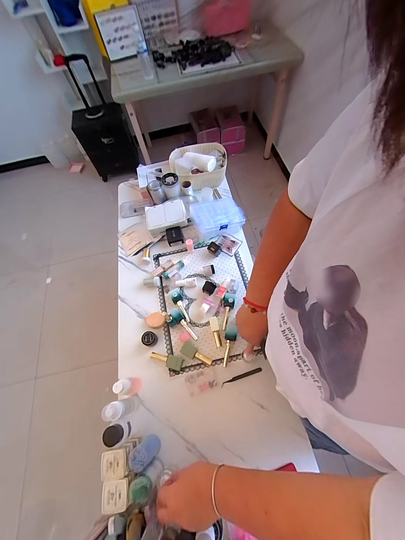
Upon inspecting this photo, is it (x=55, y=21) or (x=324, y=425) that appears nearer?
(x=324, y=425)

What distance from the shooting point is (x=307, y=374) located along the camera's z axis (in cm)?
32.5

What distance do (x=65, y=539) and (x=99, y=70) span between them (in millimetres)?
2915

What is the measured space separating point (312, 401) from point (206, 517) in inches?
10.63

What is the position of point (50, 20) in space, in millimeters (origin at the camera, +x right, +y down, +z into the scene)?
(-1038, -1703, 1497)

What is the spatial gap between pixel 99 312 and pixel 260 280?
4.475ft

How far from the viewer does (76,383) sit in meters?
1.311

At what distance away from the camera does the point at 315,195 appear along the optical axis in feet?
1.139

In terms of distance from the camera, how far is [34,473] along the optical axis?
1.145 m

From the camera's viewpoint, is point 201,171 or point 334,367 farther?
point 201,171

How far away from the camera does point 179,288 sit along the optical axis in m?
0.683

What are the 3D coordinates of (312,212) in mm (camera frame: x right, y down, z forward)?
(183, -96, 364)

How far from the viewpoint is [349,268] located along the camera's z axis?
21.2cm

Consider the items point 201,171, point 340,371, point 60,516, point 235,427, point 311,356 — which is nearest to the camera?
point 340,371

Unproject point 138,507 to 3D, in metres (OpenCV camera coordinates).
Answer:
(-0.120, 0.448, 0.414)

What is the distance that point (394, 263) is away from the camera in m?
0.187

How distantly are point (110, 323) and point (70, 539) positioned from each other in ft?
3.591

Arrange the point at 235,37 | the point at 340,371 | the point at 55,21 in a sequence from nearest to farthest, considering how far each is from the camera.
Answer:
the point at 340,371 < the point at 235,37 < the point at 55,21

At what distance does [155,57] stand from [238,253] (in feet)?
4.744

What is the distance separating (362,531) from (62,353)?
157.8 centimetres

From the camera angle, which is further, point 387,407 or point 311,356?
point 311,356

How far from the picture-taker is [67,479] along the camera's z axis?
118.6cm

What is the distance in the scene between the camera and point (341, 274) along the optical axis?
221mm
